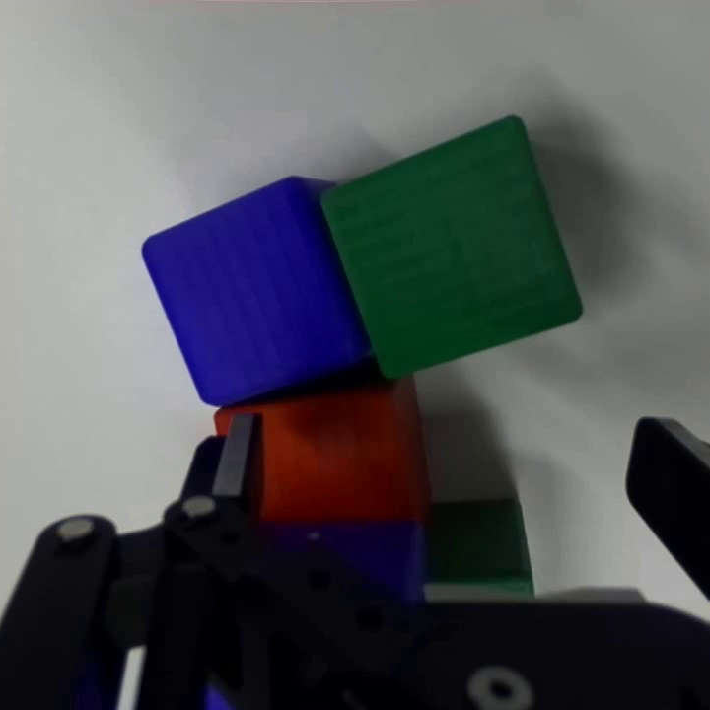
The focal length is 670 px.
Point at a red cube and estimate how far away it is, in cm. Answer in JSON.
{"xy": [337, 459], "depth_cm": 17.8}
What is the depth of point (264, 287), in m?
0.17
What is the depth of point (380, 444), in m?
0.17
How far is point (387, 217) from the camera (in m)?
0.16
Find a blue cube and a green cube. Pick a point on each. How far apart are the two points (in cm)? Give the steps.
Blue cube: at (259, 292), depth ≈ 17.4 cm
Green cube: at (455, 247), depth ≈ 16.0 cm
Offset across the image ≈ 4.8 cm
Depth offset = 17.4 - 16.0 = 1.4 cm
Straight-line distance = sqrt(offset across the image^2 + depth offset^2) = sqrt(4.8^2 + 1.4^2) = 5.0 cm
